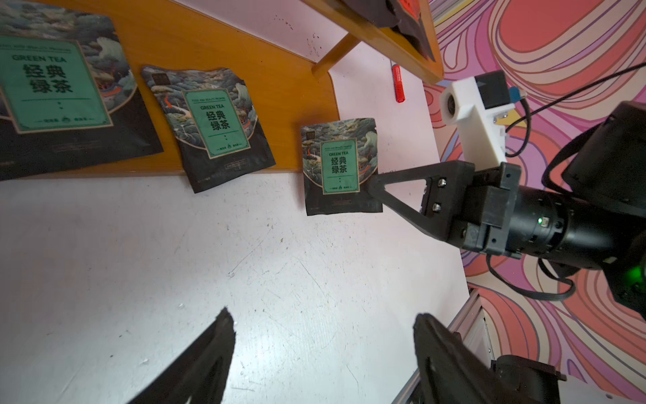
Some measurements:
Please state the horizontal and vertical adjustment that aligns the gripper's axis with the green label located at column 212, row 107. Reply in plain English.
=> Move 91 millimeters to the left and 67 millimeters up.
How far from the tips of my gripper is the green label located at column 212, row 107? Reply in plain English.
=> 175 millimeters, roughly.
